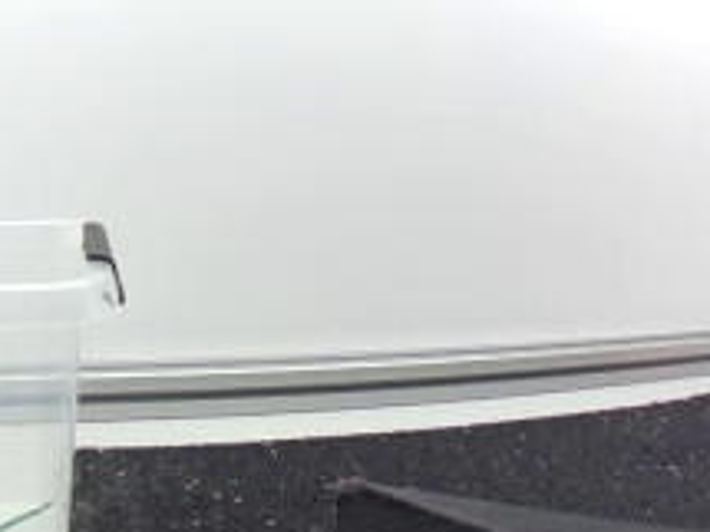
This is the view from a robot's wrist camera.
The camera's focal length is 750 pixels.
Q1. What distance is point [454, 375] from the camera at? Measure in cm. Answer in JSON.
A1. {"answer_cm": 67.3}

Q2. What is the depth value of point [665, 424]? Measure in cm. Answer in JSON.
A2. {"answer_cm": 61.0}

Q3. Please identify which of point [678, 170] and point [421, 21] is nearest the camera. Answer in JSON.
A3. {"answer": "point [421, 21]"}

Q4. Estimate the camera's range to point [391, 328]. Measure in cm. Answer in JSON.
A4. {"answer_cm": 68.8}

Q5. Depth of point [371, 180] from the viewer? Measure in cm. Answer in JSON.
A5. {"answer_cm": 65.2}

Q6. What distance is there between point [298, 338] and point [391, 328]? Measure in cm. Answer in JSON.
A6. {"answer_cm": 8.9}

Q7. camera to point [298, 338] distance pls
Measure in cm. Answer in JSON.
A7. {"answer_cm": 65.8}

